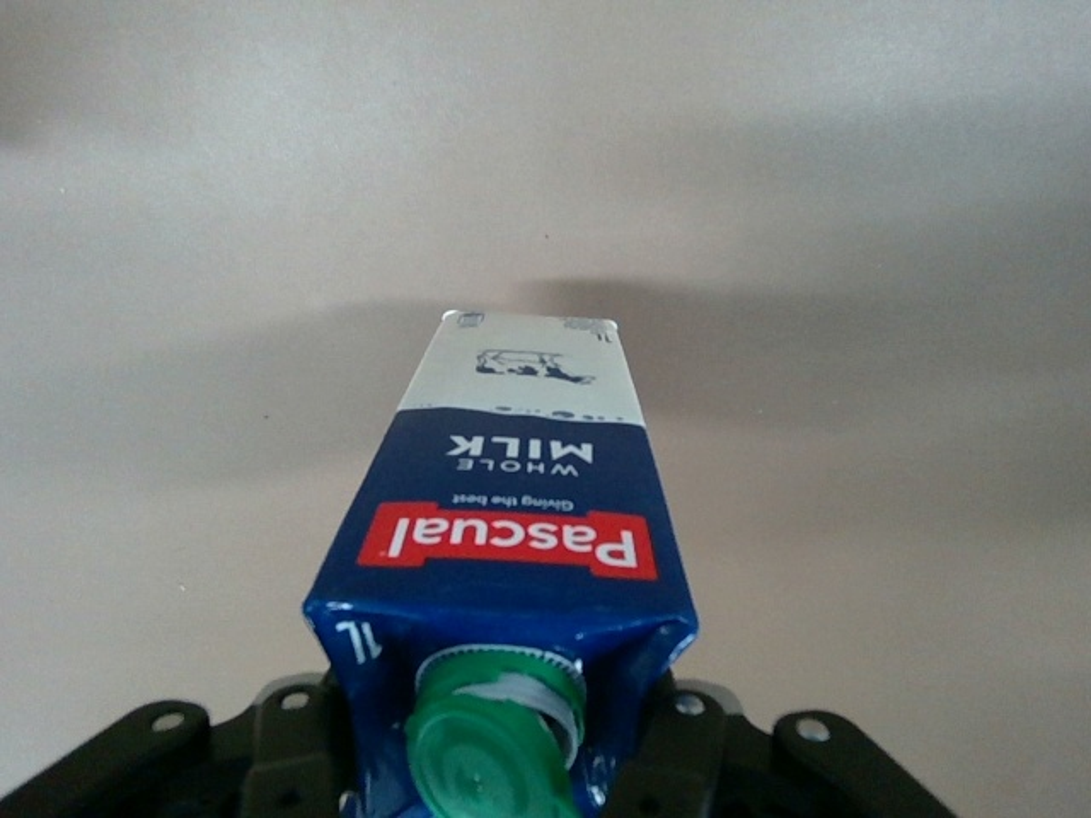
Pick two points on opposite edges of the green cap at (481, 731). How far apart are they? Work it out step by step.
True size ~ 2.8 cm
Opposite edges: (408, 731), (582, 731)
Apparent size = 582 - 408 = 174 px
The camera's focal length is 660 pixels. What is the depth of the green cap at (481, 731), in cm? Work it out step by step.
Depth = focal length * true size / apparent size = 660 * 2.8 / 174 = 10.6 cm
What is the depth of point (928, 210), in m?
0.36
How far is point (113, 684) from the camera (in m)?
0.50
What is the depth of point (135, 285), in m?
0.38
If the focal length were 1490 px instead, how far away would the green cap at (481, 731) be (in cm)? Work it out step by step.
Depth = focal length * true size / apparent size = 1490 * 2.8 / 174 = 24.0 cm
